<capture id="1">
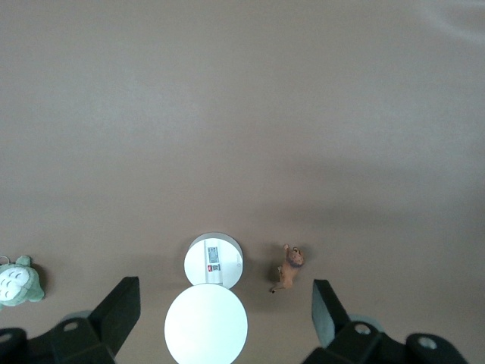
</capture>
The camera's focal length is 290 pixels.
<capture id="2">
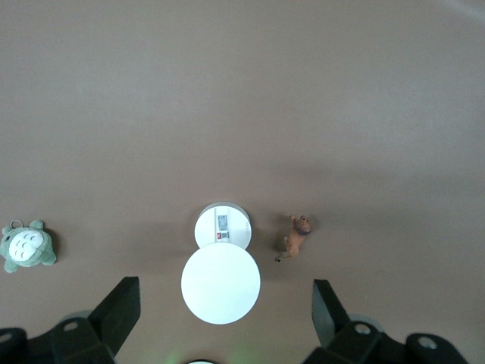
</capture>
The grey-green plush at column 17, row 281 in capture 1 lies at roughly 56.4 cm from the camera.
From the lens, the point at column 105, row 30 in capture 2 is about 55.4 cm away.
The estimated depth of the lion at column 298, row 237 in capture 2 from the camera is 59.1 cm.
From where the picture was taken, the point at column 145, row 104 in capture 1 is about 56.5 cm away.
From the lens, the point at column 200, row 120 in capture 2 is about 59.5 cm away.
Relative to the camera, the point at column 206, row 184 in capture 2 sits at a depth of 62.2 cm.
